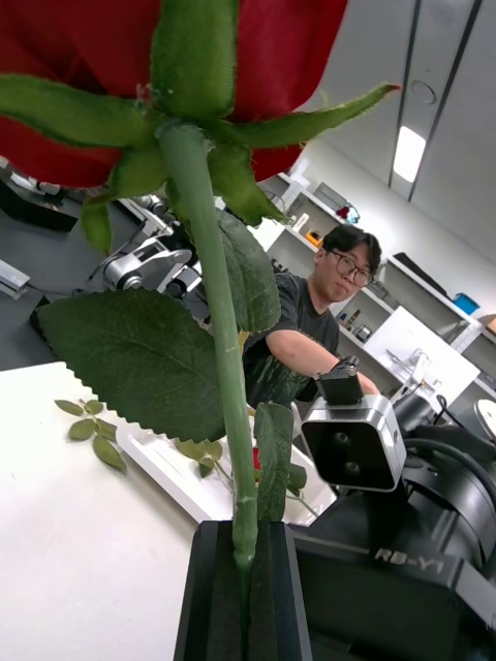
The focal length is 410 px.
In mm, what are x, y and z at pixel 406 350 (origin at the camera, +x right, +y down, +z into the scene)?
(1158, 144, 2912)

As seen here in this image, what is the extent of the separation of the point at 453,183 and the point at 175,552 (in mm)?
4701

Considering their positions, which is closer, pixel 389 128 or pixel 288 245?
pixel 389 128

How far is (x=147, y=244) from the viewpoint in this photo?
209.4cm

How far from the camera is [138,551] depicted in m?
0.510

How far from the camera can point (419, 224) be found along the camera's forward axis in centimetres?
542.9

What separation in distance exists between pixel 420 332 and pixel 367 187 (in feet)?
11.150

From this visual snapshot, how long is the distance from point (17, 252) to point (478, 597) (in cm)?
314.3

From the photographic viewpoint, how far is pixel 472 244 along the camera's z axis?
5196mm

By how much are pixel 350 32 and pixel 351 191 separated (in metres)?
2.512

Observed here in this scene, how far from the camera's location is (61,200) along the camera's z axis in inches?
151.39

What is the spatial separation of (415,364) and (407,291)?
108.33 inches

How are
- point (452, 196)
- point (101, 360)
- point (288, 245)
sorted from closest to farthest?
1. point (101, 360)
2. point (452, 196)
3. point (288, 245)

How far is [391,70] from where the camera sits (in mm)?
3334

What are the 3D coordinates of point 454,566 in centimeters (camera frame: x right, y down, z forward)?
(8.7, 9.8, 16.7)

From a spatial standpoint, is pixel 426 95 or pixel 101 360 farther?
pixel 426 95

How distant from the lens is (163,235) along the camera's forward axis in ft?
7.179

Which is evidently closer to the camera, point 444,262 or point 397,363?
point 397,363

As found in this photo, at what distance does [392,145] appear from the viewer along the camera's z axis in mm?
4480

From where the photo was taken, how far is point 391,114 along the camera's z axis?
154.59 inches

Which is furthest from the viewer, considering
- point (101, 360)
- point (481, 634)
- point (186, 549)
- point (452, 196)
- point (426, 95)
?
point (452, 196)

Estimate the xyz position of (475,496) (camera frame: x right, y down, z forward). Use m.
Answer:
(0.133, 0.096, 0.231)

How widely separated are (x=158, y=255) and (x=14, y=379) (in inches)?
59.82
